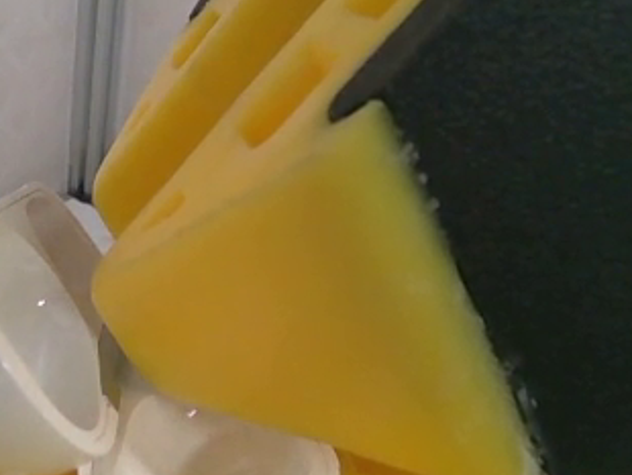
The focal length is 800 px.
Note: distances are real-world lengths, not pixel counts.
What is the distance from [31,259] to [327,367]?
0.030 metres

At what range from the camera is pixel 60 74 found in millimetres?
757

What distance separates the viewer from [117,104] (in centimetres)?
80.8

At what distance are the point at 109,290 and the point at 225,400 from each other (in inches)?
0.58

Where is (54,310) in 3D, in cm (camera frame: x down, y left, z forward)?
(0.7, 2.4, 7.1)

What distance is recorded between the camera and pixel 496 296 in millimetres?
56

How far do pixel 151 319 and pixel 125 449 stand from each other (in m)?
0.012

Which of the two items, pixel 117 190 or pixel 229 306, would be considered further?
pixel 117 190

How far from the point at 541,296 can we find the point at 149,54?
30.03 inches

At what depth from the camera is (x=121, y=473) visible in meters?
0.062

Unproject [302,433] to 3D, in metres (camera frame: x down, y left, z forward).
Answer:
(0.017, 0.001, 0.071)

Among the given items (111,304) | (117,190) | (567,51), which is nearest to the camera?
(567,51)

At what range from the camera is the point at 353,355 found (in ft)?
0.203

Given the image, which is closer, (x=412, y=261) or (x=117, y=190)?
(x=412, y=261)

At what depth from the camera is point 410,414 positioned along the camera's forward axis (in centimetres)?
6.3

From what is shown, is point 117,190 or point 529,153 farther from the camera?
point 117,190

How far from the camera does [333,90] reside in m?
0.056

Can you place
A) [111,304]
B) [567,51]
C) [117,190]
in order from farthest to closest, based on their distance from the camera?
[117,190] > [111,304] > [567,51]

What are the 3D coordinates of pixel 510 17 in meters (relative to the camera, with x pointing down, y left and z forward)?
(-0.013, -0.012, 0.049)

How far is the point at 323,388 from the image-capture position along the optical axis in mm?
66

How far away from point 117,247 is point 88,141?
0.779 meters

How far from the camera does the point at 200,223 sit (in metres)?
0.062

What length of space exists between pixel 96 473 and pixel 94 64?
76.7cm
